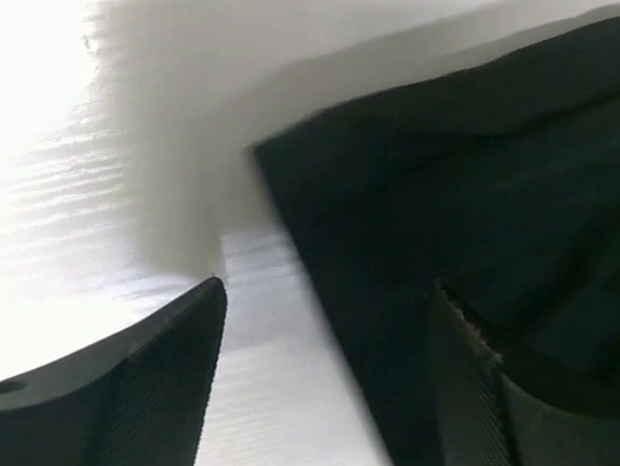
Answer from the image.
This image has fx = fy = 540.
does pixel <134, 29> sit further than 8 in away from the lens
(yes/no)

No

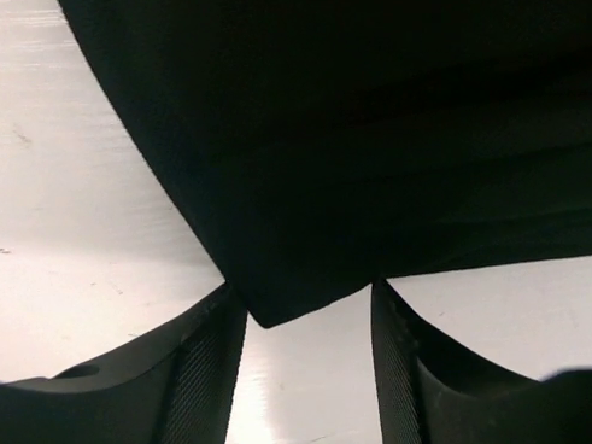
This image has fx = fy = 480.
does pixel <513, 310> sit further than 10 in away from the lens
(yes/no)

No

